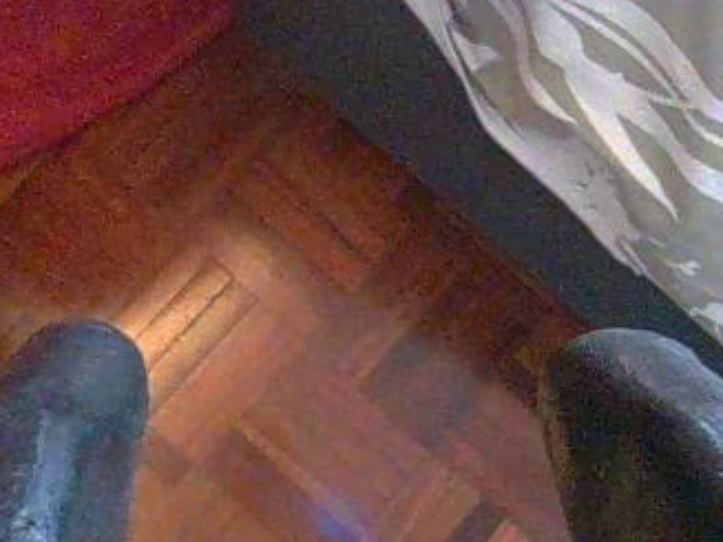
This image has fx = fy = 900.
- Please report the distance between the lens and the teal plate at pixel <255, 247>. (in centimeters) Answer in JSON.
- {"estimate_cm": null}
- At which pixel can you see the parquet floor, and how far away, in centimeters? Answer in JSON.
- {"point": [299, 344], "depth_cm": 69.1}
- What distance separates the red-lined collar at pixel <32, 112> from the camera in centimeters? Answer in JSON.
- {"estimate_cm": null}
